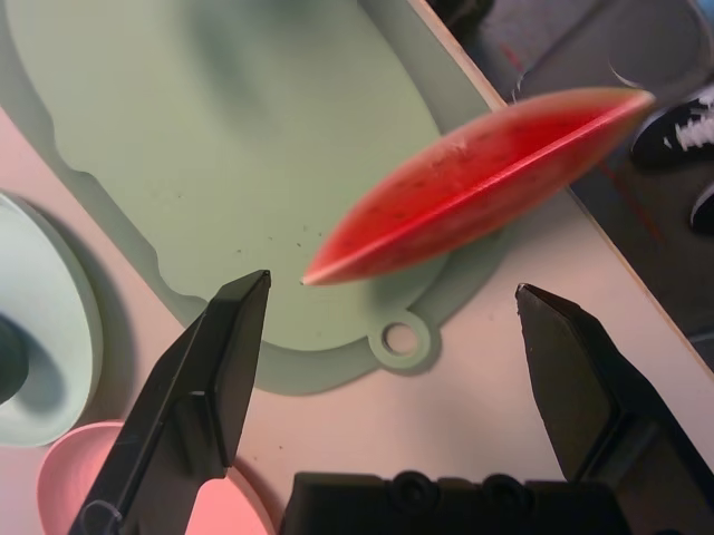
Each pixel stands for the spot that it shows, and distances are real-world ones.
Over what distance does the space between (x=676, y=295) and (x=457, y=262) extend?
1.01 metres

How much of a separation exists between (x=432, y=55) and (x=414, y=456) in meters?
0.22

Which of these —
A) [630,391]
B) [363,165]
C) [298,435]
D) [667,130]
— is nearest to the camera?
[630,391]

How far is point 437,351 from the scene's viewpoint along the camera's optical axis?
0.24m

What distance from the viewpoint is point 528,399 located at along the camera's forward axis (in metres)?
0.24

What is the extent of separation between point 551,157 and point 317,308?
5.95 inches

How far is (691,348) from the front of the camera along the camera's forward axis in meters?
0.21

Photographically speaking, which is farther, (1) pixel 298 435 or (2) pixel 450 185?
(1) pixel 298 435

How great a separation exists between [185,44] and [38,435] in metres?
0.30

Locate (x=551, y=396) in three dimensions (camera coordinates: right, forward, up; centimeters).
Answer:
(4.5, 10.2, -3.0)

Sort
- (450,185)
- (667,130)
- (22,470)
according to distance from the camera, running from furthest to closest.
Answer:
(667,130) → (22,470) → (450,185)

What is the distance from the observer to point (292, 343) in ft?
0.88

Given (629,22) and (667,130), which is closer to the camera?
(629,22)

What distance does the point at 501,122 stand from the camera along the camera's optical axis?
164 millimetres

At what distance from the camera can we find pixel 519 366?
0.23 m

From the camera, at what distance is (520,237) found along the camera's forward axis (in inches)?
8.60

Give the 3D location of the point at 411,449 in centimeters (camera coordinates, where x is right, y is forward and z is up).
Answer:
(3.3, 26.4, -10.9)

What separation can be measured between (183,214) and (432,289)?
0.15 m

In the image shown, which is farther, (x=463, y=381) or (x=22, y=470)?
(x=22, y=470)

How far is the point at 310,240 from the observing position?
24.9cm

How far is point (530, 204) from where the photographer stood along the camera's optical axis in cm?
17.7

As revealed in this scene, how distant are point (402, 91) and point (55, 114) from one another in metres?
0.22

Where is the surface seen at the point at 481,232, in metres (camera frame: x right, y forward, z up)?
(0.053, 0.186, 0.016)
